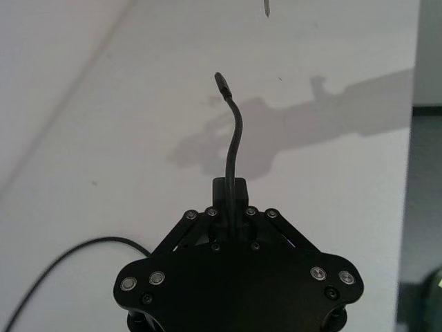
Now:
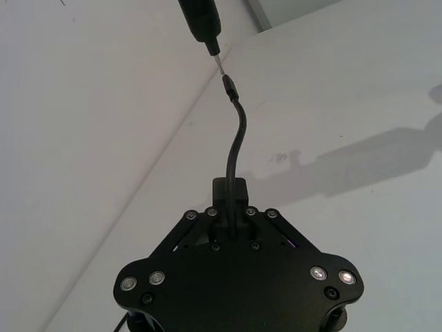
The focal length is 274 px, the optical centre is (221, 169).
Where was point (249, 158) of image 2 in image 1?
[178, 98]
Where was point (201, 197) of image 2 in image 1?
[121, 143]
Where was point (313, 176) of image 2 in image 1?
[248, 121]
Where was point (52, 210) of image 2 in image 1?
out of view
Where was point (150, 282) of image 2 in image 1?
on the gripper
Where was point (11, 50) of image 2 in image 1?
out of view
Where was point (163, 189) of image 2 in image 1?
[74, 133]
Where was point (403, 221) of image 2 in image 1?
[337, 172]
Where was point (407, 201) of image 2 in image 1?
[341, 151]
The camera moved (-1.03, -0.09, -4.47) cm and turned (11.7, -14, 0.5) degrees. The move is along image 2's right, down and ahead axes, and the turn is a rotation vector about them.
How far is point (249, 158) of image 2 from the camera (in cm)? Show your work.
Same point in image 1: (178, 98)
Lens distortion: small
Corrected for the turn = (178, 98) rotated by (-11.7, 14, -0.5) degrees = (246, 156)
Parallax in x = 246 - 249 = -3 px, too small to triangulate
Estimated depth ≈ 43.0 cm
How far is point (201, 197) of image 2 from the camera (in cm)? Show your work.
Same point in image 1: (121, 143)
Lens distortion: small
Corrected for the turn = (121, 143) rotated by (-11.7, 14, -0.5) degrees = (192, 200)
Parallax in x = 192 - 201 = -9 px, too small to triangulate
Estimated depth ≈ 43.3 cm
